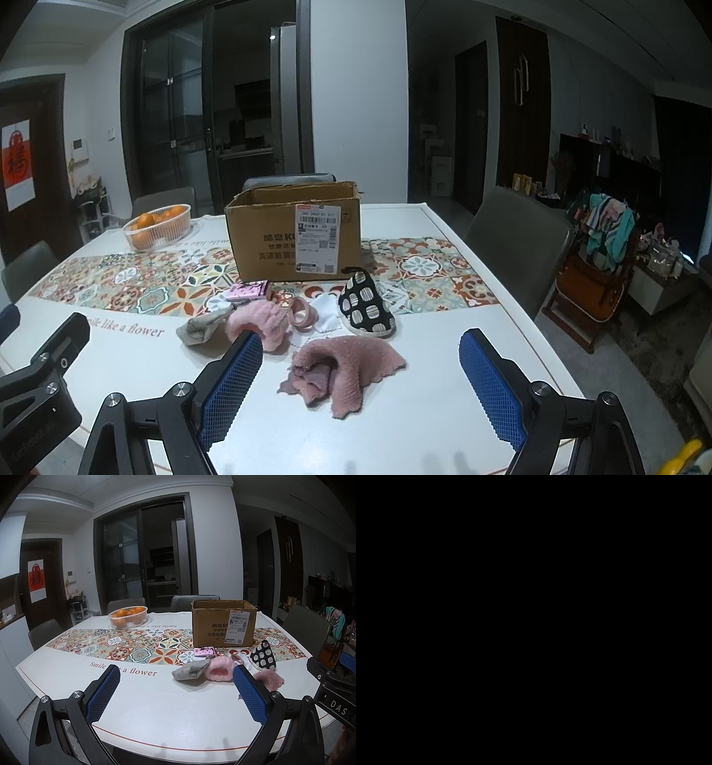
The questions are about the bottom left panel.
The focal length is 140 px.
**Question:** I wonder if the small pink box at (205, 651) is further away from the camera than the slipper at (219, 669). Yes or no?
**Answer:** yes

**Question:** I wonder if the patterned runner at (133, 644) is further away from the camera than the white table at (155, 708). Yes or no?
**Answer:** yes

**Question:** I wonder if the spot at pixel (214, 568) is further away from the camera than the spot at pixel (195, 695). Yes or no?
**Answer:** yes

